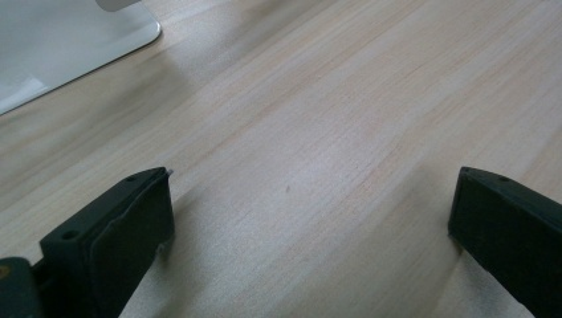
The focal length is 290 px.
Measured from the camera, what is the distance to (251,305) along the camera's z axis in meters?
0.089

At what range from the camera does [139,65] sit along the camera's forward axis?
132mm

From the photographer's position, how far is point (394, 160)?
111 millimetres

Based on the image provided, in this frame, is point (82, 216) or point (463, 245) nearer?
point (82, 216)

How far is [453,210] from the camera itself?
8.4 centimetres

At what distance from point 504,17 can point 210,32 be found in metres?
0.151

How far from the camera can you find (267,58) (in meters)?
0.135

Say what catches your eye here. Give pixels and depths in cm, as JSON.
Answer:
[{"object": "white rack", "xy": [60, 40], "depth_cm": 13.7}]

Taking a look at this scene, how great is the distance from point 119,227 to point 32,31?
0.139m

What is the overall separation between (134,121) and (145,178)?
0.052 m

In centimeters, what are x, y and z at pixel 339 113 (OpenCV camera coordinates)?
(2.5, -1.9, 12.1)

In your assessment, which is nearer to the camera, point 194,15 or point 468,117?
point 468,117

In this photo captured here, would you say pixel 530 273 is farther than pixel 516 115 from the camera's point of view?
No

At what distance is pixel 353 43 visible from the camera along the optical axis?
0.140 metres

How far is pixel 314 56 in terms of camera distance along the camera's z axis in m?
0.136

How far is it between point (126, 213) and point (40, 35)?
13.2 centimetres

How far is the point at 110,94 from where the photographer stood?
0.410ft

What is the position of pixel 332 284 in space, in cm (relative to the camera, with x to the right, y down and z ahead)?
(1.6, 4.0, 9.2)
